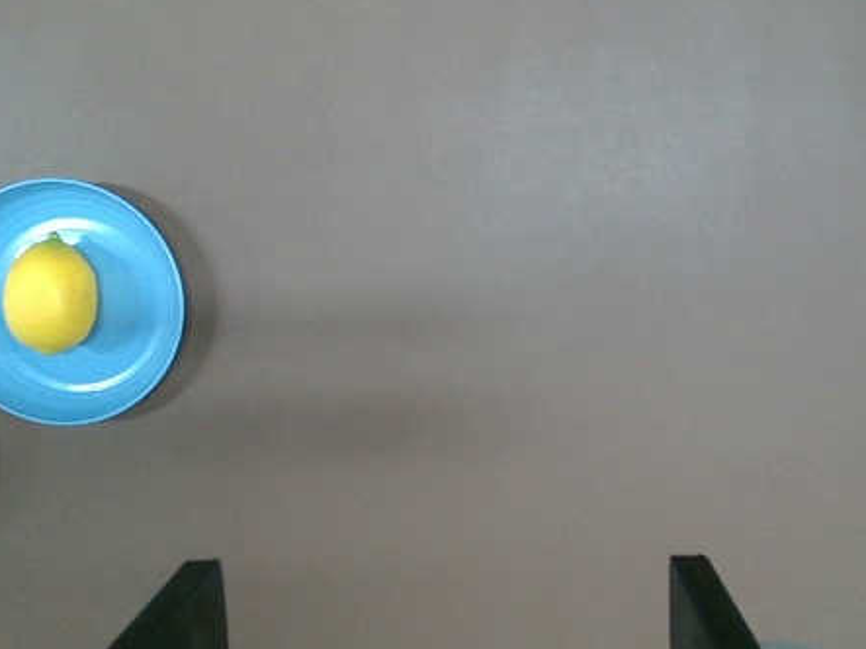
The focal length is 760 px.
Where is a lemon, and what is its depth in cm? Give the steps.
Position in the image: (51, 300)
Endpoints: (13, 261), (86, 335)
Apparent size = sqrt((86 - 13)^2 + (335 - 261)^2) = 104 px
Actual size ≈ 7.4 cm
Distance from the camera = focal length * actual size / apparent size = 760 * 7.4 / 104 = 54.1 cm
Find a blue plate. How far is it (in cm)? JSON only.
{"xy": [139, 333], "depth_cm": 61.1}
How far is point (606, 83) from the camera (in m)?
0.609
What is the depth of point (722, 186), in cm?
61.8
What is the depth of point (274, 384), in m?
0.628
